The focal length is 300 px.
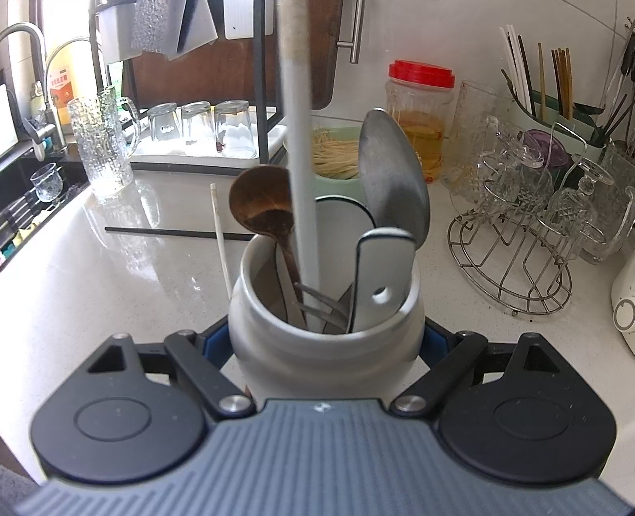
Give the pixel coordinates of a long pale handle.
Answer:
[298,158]

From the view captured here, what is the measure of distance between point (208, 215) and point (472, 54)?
43.9 centimetres

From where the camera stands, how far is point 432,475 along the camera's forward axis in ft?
0.122

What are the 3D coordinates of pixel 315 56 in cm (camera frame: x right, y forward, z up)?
(-0.4, 34.0, 27.5)

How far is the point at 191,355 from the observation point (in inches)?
2.89

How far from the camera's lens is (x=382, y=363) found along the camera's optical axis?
0.278 ft

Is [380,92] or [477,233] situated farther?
[380,92]

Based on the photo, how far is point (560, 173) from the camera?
0.231m

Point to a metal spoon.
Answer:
[393, 186]

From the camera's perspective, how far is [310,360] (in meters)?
0.082

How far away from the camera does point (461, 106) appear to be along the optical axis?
0.333 meters

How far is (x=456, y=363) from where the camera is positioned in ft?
0.225

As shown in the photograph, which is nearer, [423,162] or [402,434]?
[402,434]

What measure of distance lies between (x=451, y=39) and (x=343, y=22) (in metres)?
0.162

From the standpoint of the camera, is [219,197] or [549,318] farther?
[219,197]

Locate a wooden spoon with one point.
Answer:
(262, 206)

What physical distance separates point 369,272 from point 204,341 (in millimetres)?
57

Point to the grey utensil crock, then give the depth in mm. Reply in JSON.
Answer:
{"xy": [324, 351], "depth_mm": 81}

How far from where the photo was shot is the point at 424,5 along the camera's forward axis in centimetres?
29.3

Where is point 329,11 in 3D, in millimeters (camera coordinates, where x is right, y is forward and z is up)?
(14, 303, 337)

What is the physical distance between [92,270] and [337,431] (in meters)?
0.328
